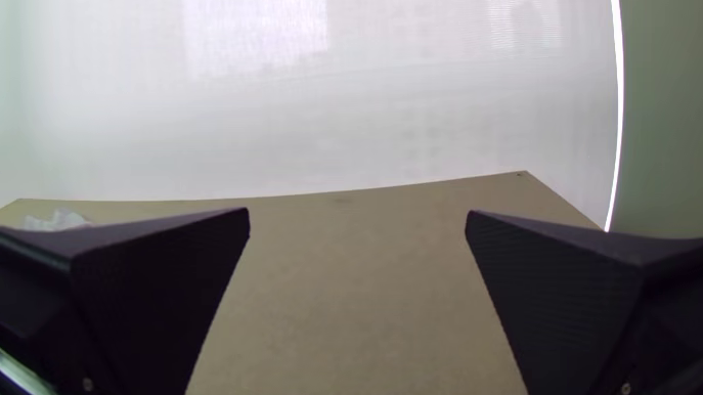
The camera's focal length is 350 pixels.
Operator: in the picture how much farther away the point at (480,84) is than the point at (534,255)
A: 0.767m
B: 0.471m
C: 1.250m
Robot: B
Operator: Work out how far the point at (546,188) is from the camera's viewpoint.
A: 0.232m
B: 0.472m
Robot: B
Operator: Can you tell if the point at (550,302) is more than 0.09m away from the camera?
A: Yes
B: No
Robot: B
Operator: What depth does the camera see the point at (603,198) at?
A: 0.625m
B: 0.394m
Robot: A
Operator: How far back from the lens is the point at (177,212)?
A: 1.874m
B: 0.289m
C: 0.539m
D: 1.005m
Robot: C
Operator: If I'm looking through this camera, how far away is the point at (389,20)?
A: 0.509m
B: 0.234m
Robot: A
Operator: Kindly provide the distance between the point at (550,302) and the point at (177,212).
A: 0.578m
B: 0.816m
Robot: A
